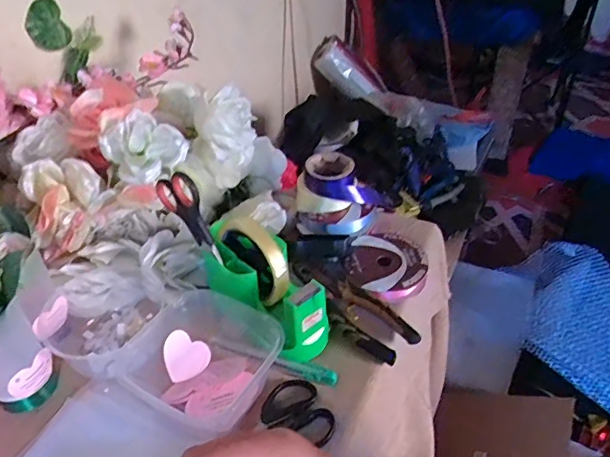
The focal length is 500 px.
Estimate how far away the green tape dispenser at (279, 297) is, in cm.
48.8
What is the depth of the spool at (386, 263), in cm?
56.4
